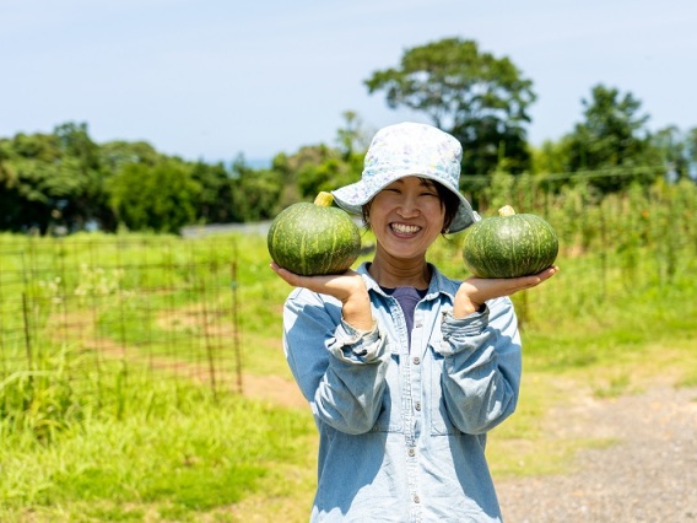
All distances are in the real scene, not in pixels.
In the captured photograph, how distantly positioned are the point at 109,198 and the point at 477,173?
1609cm

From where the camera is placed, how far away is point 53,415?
5.74 metres

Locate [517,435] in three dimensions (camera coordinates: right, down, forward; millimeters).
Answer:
(1297, 1335, 6667)

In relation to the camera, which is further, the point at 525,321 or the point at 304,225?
the point at 525,321

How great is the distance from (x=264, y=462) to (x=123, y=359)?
1407 millimetres

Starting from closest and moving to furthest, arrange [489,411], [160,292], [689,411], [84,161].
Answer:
[489,411] < [689,411] < [160,292] < [84,161]

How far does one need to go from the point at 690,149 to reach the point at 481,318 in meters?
41.2

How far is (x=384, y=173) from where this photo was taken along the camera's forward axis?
7.08 ft

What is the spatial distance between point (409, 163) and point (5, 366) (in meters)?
4.52

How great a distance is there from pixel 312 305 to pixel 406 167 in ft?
1.40

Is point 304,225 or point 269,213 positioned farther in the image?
point 269,213

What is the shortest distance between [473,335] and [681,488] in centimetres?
425

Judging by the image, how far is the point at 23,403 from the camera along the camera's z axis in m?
5.72

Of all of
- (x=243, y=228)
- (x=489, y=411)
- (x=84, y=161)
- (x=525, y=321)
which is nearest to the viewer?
(x=489, y=411)

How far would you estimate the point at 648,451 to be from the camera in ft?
20.8

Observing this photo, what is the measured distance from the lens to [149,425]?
5.99 meters

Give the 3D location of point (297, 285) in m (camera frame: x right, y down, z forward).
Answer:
(-0.13, 0.06, 2.16)

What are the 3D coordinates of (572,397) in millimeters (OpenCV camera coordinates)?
(1985, 1202, 7680)

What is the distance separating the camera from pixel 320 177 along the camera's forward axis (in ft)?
89.3

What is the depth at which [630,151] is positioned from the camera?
3070 centimetres

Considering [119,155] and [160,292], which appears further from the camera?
[119,155]

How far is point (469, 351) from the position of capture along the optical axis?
2019mm

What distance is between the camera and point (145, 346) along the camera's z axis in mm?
9875
